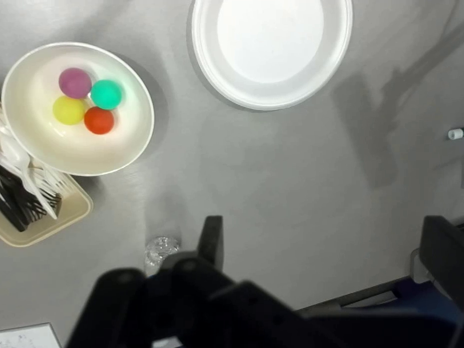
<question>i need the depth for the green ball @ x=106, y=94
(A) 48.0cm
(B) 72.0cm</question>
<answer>A</answer>
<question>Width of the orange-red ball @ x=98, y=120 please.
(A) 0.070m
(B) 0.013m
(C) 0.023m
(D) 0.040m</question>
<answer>D</answer>
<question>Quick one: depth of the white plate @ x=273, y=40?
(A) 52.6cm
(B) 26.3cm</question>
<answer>A</answer>
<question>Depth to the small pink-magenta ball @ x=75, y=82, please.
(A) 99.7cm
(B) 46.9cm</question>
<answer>B</answer>
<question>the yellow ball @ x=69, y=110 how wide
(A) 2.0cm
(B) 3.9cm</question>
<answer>B</answer>
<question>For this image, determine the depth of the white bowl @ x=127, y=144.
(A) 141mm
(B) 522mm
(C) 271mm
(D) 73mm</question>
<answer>B</answer>
